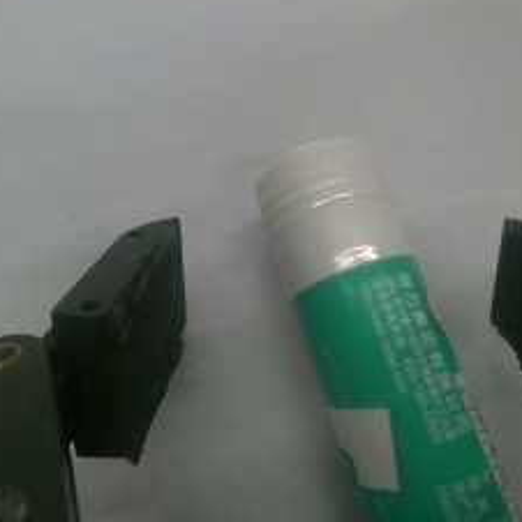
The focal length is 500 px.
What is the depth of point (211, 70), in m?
0.130
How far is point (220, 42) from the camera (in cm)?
13.3
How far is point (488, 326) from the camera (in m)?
0.108
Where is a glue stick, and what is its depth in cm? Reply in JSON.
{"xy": [412, 440], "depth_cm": 7.7}
